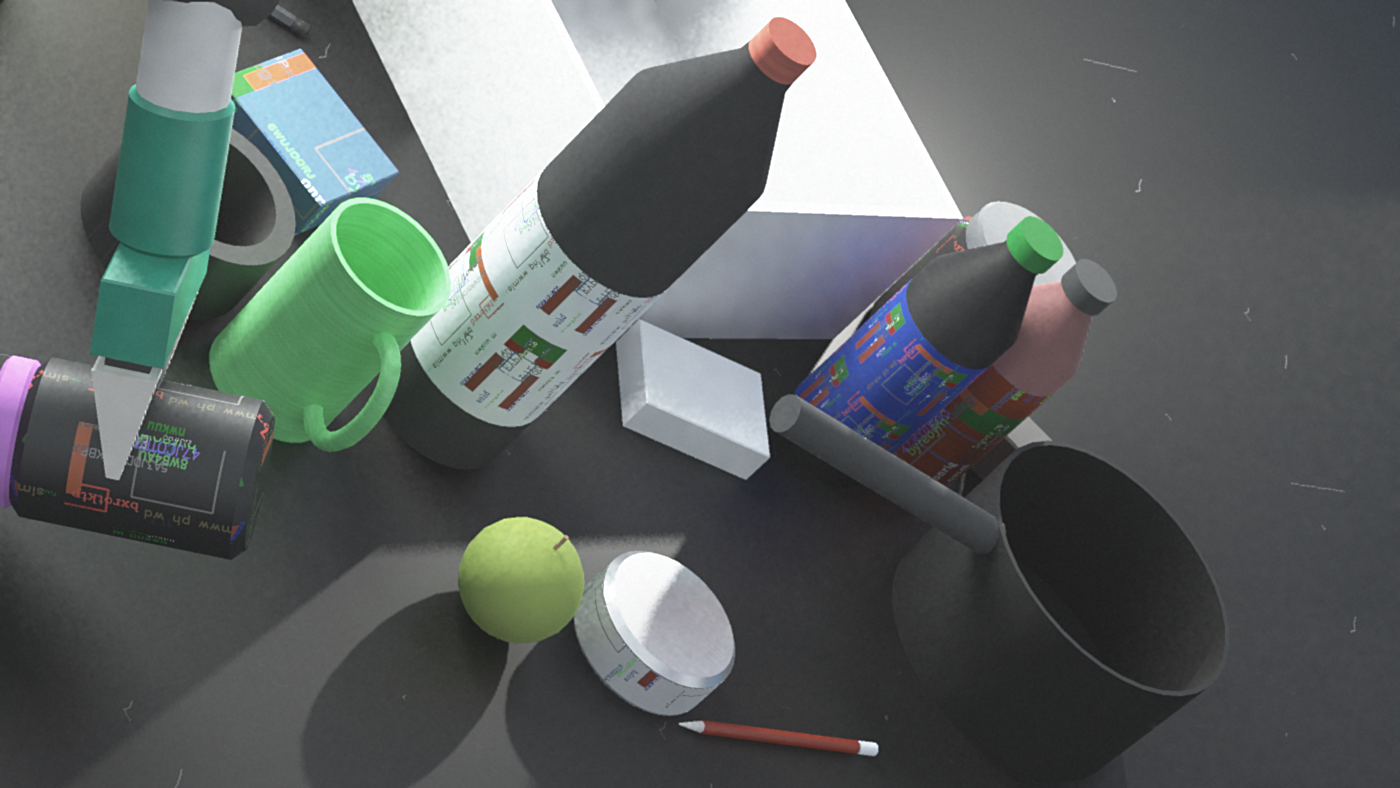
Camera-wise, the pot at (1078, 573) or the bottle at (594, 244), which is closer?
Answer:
the bottle
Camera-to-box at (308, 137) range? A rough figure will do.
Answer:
2.5 m
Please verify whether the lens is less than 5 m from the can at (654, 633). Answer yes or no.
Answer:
yes
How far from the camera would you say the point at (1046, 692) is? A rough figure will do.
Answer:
2.5 m
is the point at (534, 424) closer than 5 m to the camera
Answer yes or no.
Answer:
yes
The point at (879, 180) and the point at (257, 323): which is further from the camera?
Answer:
the point at (879, 180)
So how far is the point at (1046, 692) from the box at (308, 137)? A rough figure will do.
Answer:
0.5 m
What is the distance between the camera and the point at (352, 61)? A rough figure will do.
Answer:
2.6 m
